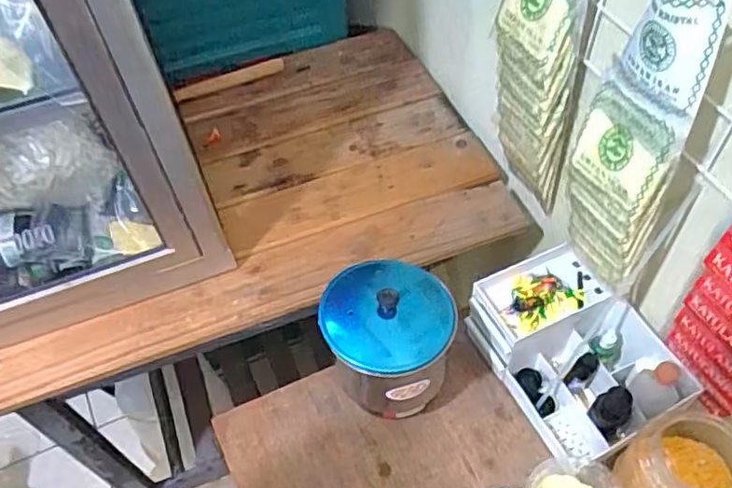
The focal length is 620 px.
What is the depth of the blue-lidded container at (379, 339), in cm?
69.5
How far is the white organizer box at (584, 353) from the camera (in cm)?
71.8
